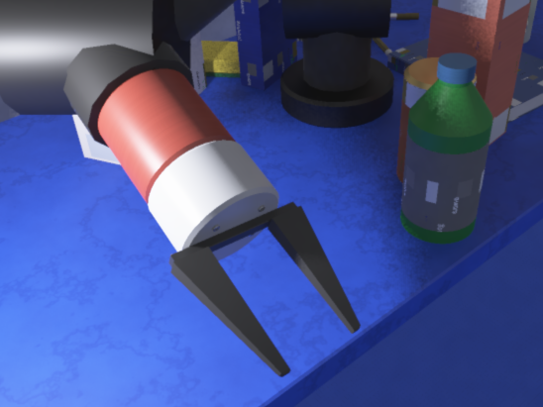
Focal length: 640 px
**Question:** depth of the spot at column 453, row 197
**Answer:** roughly 550 millimeters

**Question:** Give me the depth of the bottle seen at column 446, row 154.
**Answer:** roughly 524 millimeters

**Question:** What depth would a depth sensor at the camera report for the spot at column 254, row 2?
**Answer:** roughly 762 millimeters

**Question:** Pick the nearer of the spot at column 138, row 363 and the spot at column 62, row 186.
**Answer:** the spot at column 138, row 363

**Question:** Any idea how far the spot at column 254, row 2 is from the bottle seen at column 446, row 154?
**Answer:** roughly 353 millimeters

**Question:** Distance from the spot at column 62, row 186 to the spot at column 349, row 25?
**Answer:** roughly 355 millimeters

**Question:** Length of the straight line joining the spot at column 465, row 90 and the spot at column 126, row 88?
**Answer:** roughly 269 millimeters

**Question:** what depth is the spot at column 126, row 88 at
**Answer:** roughly 407 millimeters

